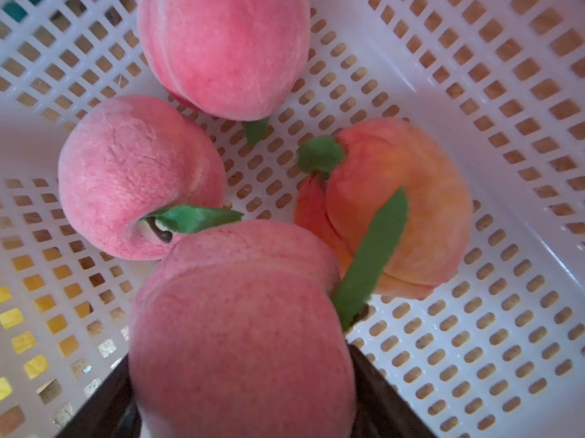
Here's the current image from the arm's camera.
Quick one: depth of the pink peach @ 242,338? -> 7.1 cm
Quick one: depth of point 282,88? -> 12.3 cm
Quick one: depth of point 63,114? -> 13.9 cm
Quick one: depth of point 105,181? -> 9.7 cm
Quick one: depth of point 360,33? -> 17.3 cm
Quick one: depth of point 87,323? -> 12.0 cm
